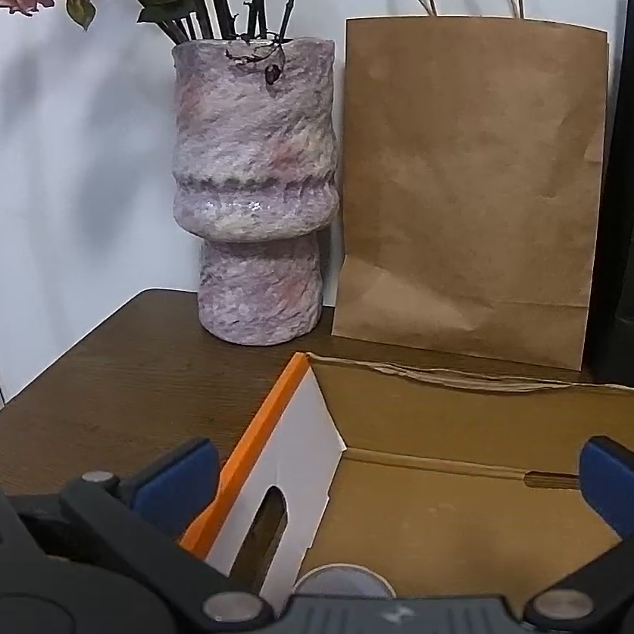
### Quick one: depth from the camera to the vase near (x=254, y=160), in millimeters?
371 mm from the camera.

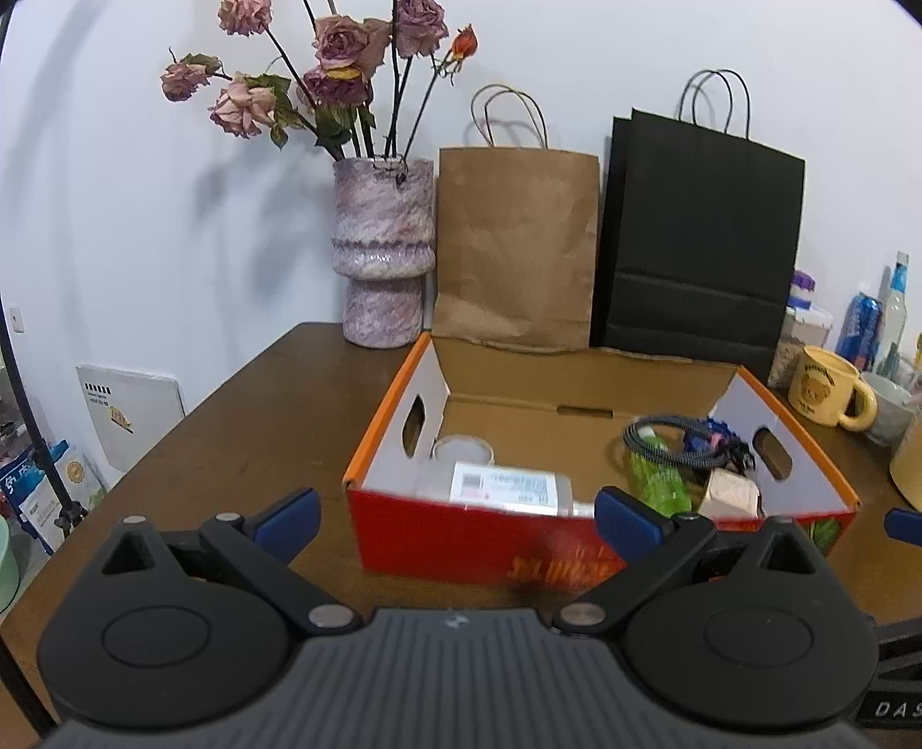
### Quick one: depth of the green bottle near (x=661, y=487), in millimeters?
272 mm from the camera.

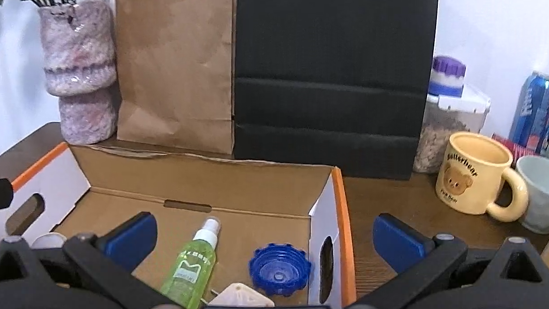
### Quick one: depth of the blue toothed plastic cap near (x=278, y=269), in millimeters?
268 mm from the camera.

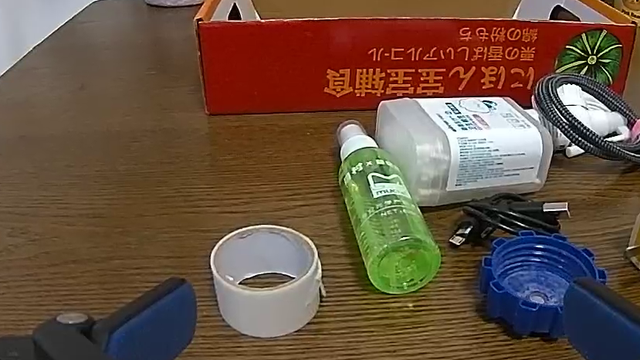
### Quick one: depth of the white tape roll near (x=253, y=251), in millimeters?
244 mm from the camera.

